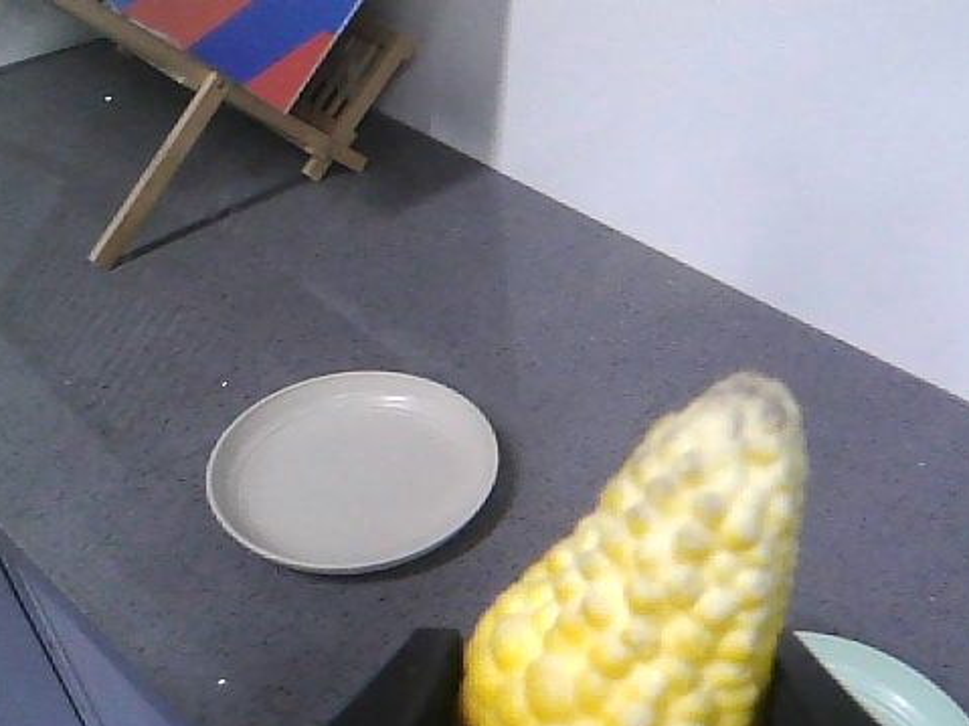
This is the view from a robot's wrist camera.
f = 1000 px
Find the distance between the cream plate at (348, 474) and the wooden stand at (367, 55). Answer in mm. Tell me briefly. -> Around 552 millimeters, point to point.
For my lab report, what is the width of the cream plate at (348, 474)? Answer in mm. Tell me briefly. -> Something like 199 millimeters.
